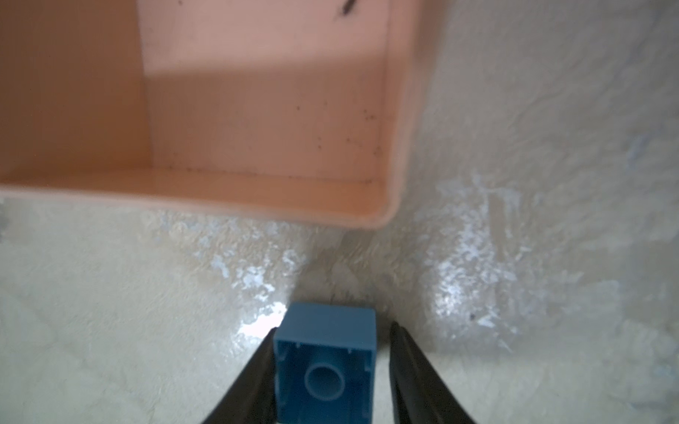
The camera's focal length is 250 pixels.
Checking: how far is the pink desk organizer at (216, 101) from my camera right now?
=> 7.9 cm
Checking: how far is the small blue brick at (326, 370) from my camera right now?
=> 8.5 cm
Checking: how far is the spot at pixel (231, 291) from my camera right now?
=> 10.6 cm
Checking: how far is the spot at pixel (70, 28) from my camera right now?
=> 5.9 cm
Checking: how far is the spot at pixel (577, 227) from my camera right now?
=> 8.7 cm
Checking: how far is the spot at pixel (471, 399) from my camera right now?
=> 10.4 cm
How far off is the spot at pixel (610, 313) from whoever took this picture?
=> 9.2 cm
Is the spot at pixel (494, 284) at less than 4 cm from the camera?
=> no
